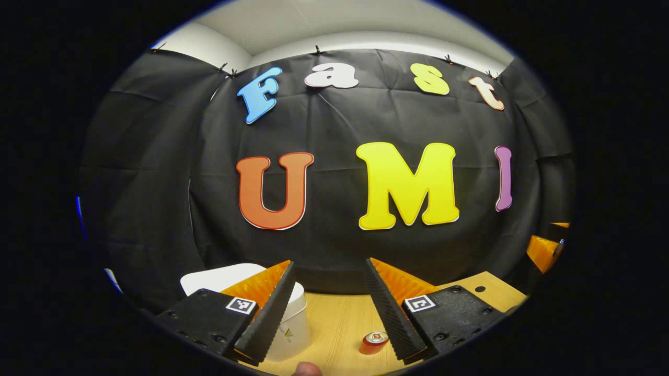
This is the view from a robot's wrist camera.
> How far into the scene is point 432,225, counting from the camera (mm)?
About 452 millimetres.
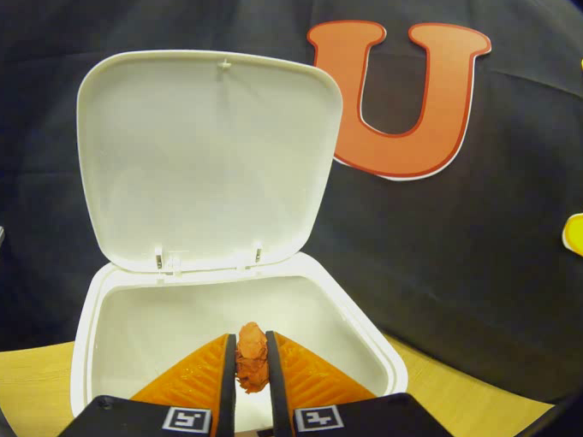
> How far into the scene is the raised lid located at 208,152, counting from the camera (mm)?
About 191 millimetres.
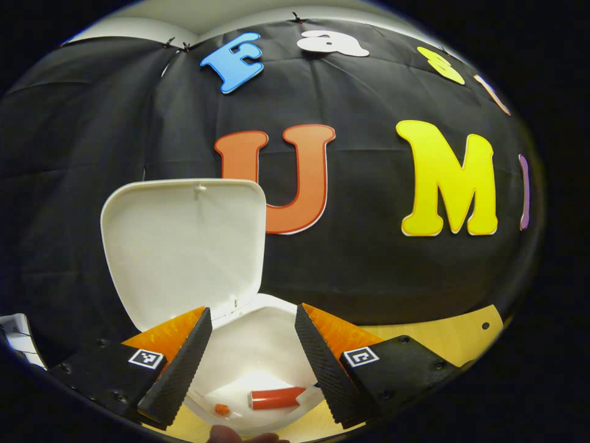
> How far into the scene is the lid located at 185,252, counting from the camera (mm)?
About 166 millimetres.
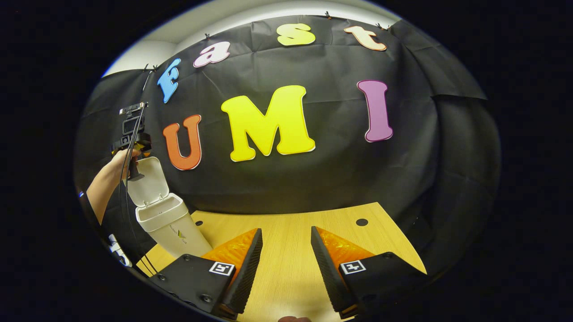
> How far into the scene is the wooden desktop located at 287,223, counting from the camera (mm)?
About 614 millimetres.
